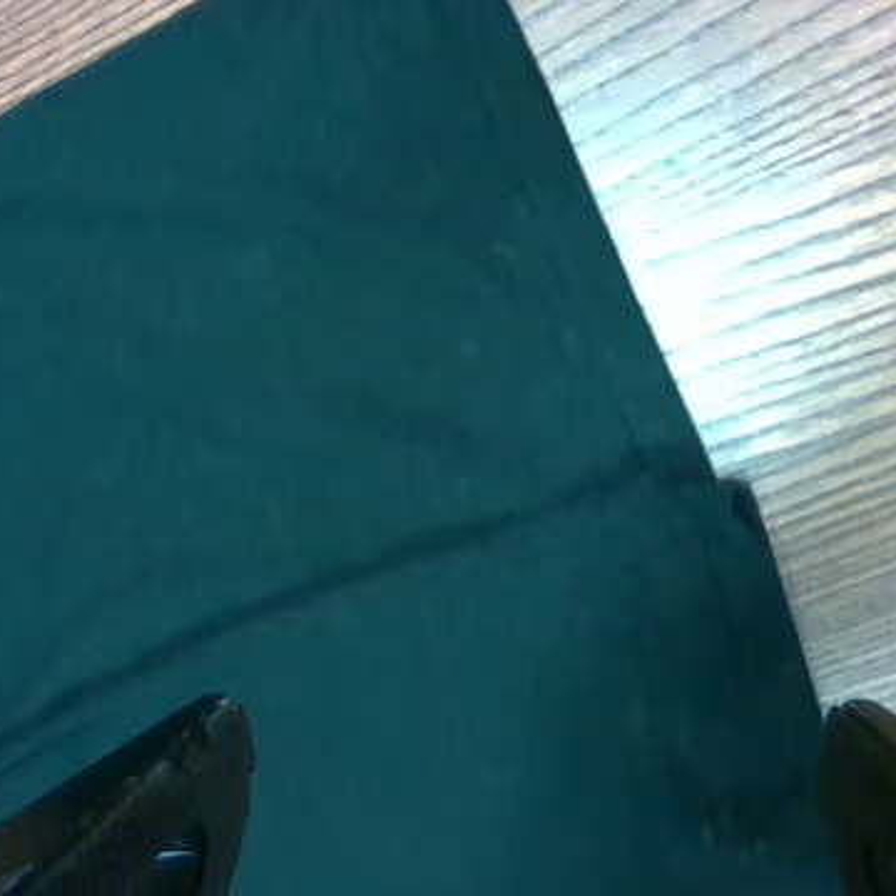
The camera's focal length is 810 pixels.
end effector approach offset of the dark fabric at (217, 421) ... 181 mm
the dark fabric offset left or right of the jaws ... Left by 109 mm
